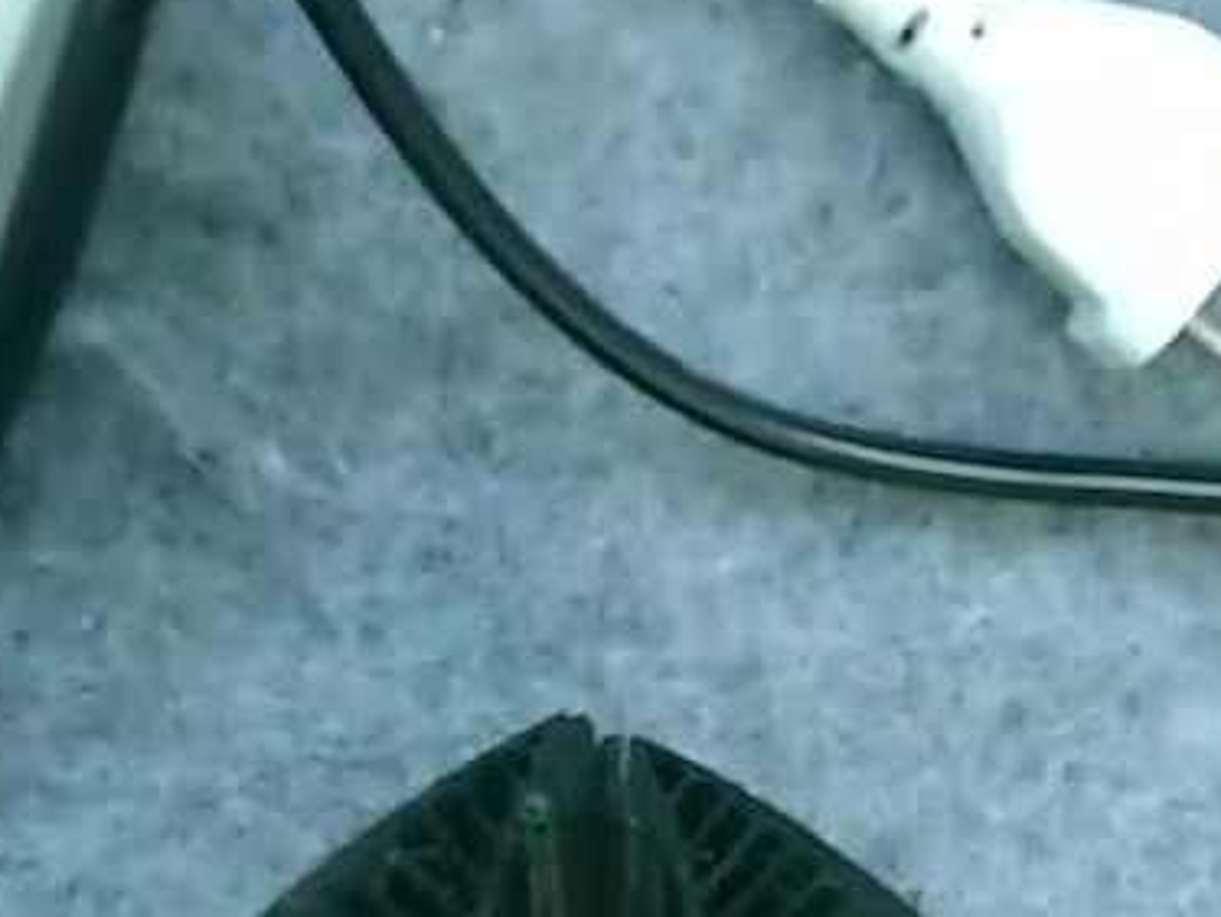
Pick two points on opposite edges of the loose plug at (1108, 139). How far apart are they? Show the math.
Real size ≈ 2.2 cm
Opposite edges: (1047, 272), (1167, 15)
Size in pixels = √((1167 − 1047)² + (272 − 15)²) = 284 px
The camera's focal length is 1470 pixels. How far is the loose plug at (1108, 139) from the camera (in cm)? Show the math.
Depth = focal length × real size / size in pixels = 1470 × 2.2 / 284 = 11.4 cm
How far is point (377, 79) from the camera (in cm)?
12.0
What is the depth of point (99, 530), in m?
0.132
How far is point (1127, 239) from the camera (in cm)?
11.5
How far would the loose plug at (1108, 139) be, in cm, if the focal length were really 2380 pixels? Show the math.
Depth = focal length × real size / size in pixels = 2380 × 2.2 / 284 = 18.4 cm
